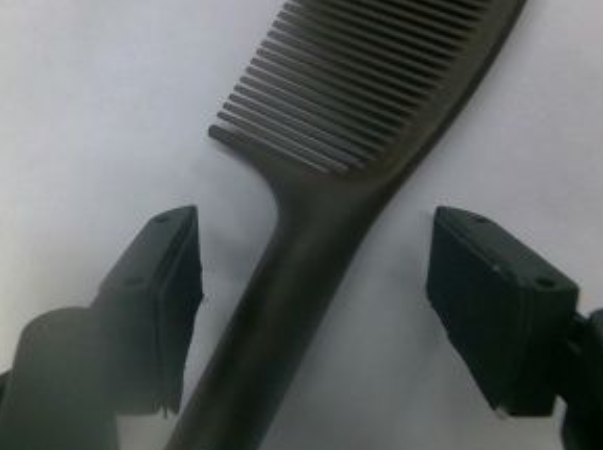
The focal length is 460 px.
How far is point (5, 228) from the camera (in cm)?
12.7
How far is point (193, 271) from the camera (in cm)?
9.1
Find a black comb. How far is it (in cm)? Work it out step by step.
Location: (372, 59)
Endpoints: (214, 127), (372, 221)
Size in the image = √((372 - 214)² + (221 - 127)²) = 184 px
Physical size ≈ 4.7 cm
Distance = focal length · physical size / size in the image = 460 · 4.7 / 184 = 11.8 cm
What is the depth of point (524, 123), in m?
0.11
